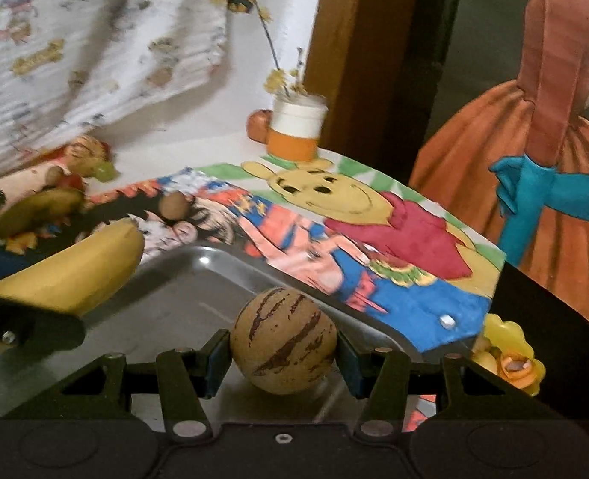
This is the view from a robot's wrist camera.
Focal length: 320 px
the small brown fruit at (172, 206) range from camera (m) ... 0.285
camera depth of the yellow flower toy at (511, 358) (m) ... 0.433
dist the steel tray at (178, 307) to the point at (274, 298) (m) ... 0.101
